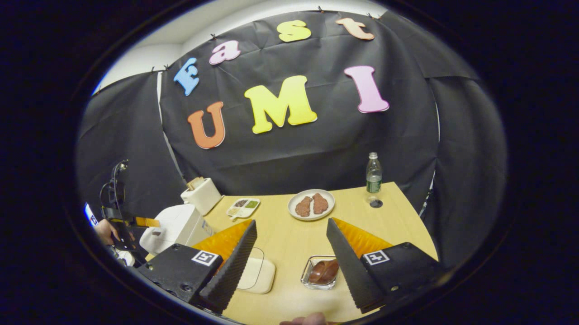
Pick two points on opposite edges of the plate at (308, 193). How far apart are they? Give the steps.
Actual size ≈ 19.9 cm
Edge pixels: (287, 204), (334, 204)
Size in the image = 334 - 287 = 47 px
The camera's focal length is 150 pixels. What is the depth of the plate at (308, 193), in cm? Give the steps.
Distance from the camera = focal length * actual size / size in the image = 150 * 19.9 / 47 = 63.5 cm
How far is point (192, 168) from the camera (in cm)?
88.1
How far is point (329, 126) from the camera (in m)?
0.693
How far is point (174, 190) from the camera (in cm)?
77.5
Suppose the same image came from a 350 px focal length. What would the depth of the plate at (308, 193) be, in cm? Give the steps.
Distance from the camera = focal length * actual size / size in the image = 350 * 19.9 / 47 = 148.2 cm
